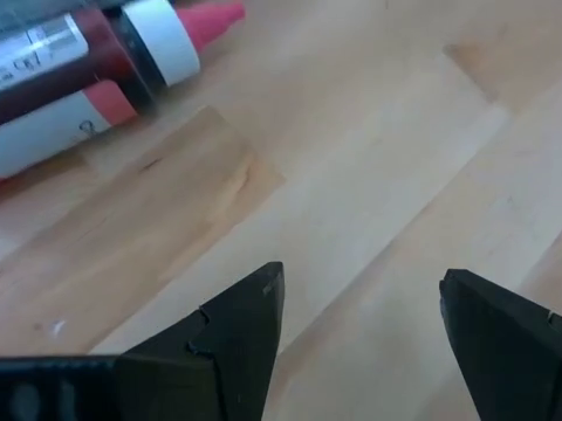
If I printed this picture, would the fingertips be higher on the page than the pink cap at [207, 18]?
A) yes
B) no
B
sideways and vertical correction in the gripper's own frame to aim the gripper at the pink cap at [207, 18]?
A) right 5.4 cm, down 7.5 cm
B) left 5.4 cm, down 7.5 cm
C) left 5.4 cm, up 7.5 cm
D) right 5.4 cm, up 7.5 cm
C
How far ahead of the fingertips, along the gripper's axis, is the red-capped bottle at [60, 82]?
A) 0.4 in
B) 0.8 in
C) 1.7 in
B
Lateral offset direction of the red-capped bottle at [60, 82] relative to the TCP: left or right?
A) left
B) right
A
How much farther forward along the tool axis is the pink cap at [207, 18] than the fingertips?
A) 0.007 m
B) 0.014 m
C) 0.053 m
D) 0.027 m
C
